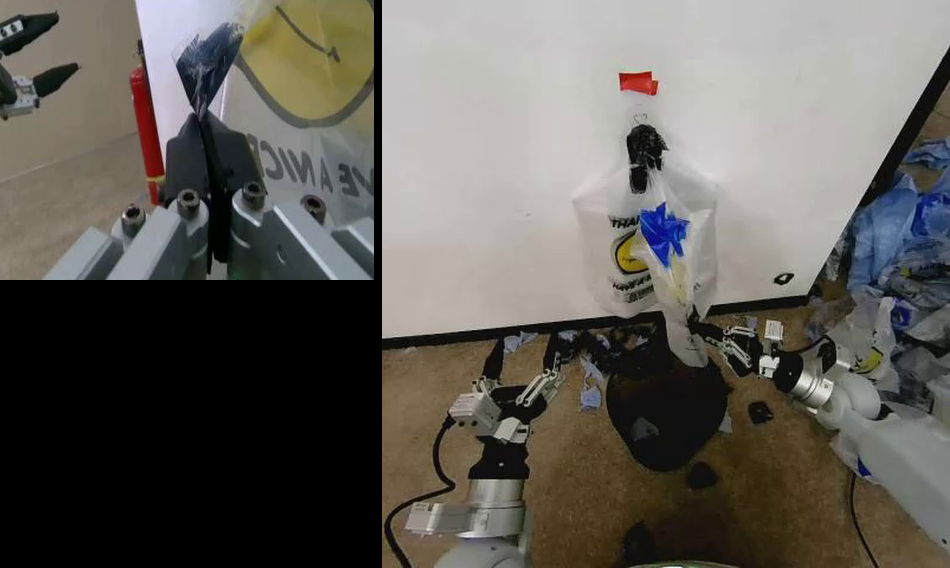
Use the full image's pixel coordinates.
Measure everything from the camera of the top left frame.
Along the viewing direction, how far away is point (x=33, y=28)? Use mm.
About 255 millimeters
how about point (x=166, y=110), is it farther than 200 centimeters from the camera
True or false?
False
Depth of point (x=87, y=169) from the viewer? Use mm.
About 1775 millimeters
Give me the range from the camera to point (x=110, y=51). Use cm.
About 213.7 centimeters
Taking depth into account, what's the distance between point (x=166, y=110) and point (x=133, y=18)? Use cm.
About 152.8 centimeters
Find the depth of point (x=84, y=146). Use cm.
About 216.3 centimeters
